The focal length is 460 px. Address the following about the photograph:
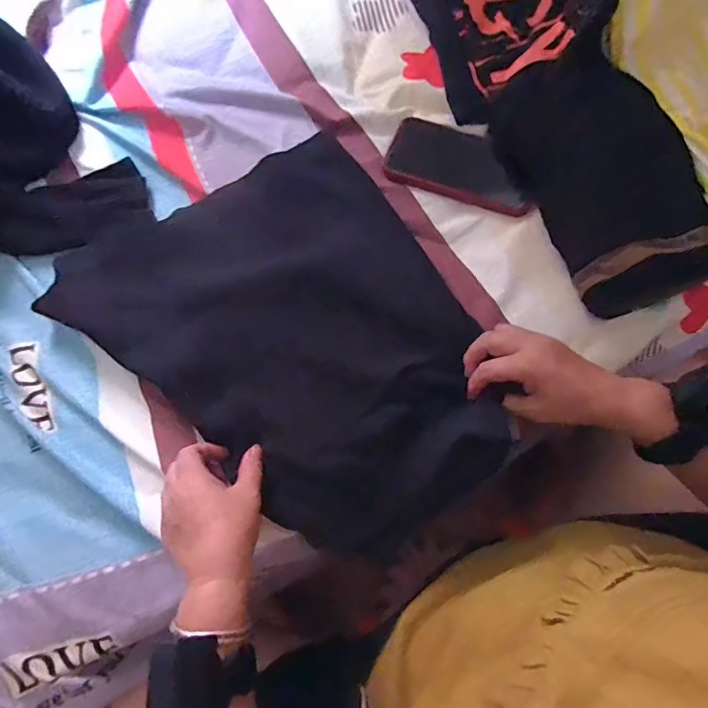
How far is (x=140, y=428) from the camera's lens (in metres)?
0.443

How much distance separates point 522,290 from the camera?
0.449 metres

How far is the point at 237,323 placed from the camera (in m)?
0.486

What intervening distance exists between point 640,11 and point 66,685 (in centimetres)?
79.3

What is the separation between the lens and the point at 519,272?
45.1 centimetres

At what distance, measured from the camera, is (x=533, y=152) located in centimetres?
48.6

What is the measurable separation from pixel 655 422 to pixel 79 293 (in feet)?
1.732

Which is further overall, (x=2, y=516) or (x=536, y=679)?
(x=2, y=516)

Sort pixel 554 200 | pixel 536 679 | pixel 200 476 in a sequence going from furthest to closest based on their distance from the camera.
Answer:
1. pixel 554 200
2. pixel 200 476
3. pixel 536 679

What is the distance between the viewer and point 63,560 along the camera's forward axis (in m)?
0.410

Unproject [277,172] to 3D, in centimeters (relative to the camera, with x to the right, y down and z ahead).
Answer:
(-7.9, -19.4, 51.7)

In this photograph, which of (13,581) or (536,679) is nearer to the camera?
(536,679)

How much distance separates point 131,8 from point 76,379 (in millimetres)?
471

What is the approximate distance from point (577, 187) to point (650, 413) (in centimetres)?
24.9

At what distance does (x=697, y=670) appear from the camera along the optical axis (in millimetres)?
194

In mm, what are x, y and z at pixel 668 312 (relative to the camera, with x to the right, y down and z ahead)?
(307, -40, 428)

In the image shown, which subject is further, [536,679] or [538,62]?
[538,62]

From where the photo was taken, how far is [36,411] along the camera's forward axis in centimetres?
45.9

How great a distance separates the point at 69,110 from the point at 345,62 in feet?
1.041

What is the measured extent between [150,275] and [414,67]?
370 mm

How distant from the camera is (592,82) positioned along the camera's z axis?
45.6 centimetres

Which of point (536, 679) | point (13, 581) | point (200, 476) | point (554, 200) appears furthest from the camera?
point (554, 200)

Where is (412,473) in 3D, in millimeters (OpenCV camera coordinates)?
(54, 107, 405)
